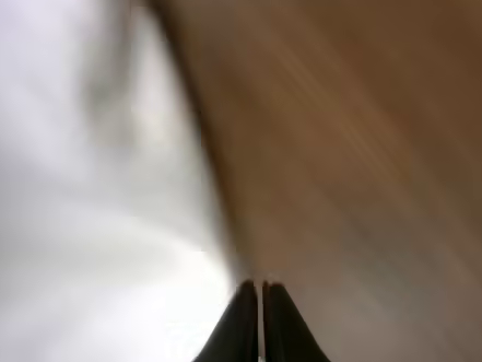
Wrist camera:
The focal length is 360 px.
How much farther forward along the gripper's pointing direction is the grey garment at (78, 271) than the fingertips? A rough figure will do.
~0.03 meters

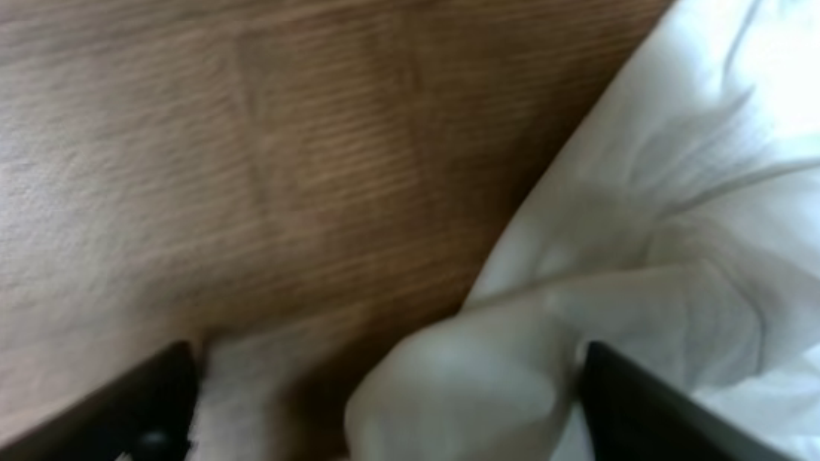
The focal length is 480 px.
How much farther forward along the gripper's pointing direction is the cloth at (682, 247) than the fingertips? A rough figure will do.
~0.04 meters

